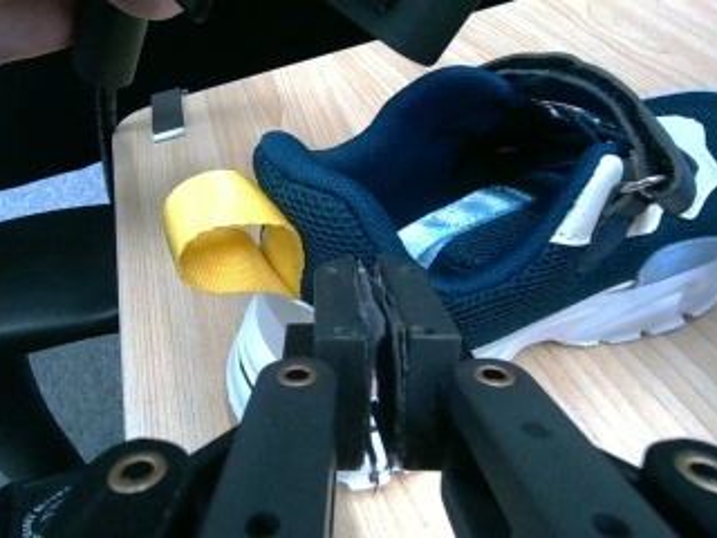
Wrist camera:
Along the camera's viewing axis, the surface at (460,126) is 17.4 centimetres out.
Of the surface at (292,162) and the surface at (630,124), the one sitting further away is the surface at (630,124).
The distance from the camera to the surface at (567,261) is 15.3 centimetres.
